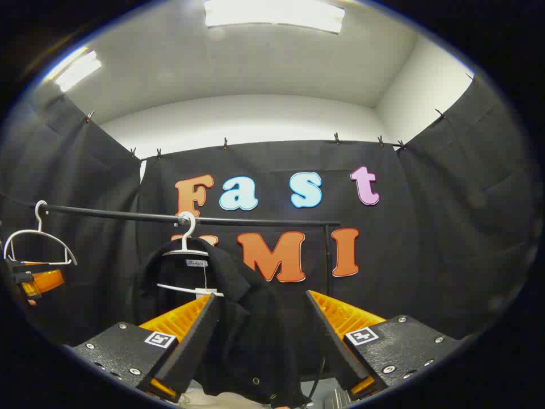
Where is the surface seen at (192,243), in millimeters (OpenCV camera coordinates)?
(-190, 107, 395)

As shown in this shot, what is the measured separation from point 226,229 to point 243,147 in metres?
0.743

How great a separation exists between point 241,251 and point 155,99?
3.226 meters

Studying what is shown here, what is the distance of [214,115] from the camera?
2.384 meters

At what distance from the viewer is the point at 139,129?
6.471ft

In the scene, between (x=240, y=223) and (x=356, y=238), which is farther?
(x=356, y=238)

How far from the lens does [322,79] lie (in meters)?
2.272

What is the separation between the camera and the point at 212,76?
2098 mm

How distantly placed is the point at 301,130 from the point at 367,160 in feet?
4.235

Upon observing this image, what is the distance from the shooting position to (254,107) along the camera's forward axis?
244.1 centimetres

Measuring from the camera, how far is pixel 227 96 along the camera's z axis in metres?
2.587

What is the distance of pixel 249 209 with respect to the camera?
1120mm

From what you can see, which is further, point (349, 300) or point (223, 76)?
point (223, 76)

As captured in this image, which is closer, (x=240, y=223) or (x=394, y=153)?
(x=240, y=223)

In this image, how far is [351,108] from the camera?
2563 millimetres

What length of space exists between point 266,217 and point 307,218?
24.9 centimetres

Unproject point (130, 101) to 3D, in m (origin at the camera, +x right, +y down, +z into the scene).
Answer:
(-2.274, -1.977, 1.785)

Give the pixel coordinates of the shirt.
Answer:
(245, 335)
